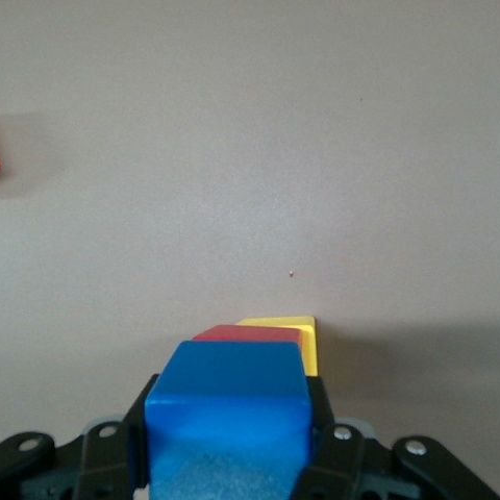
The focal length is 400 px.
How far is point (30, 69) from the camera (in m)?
0.311
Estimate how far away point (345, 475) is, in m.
0.093
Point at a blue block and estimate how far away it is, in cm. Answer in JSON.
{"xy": [229, 408], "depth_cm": 12.5}
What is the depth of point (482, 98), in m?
0.266
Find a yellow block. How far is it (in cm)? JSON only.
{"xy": [303, 323], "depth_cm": 25.6}
